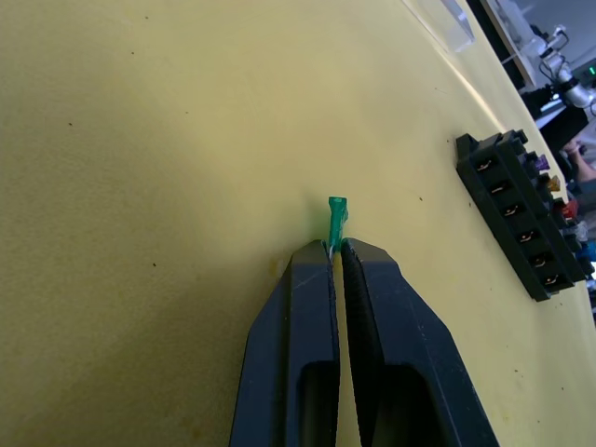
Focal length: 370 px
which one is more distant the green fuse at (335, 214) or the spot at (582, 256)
spot at (582, 256)
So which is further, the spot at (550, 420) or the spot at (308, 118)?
spot at (550, 420)
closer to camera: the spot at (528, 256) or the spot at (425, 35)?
spot at (528, 256)
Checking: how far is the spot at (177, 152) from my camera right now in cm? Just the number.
8.8
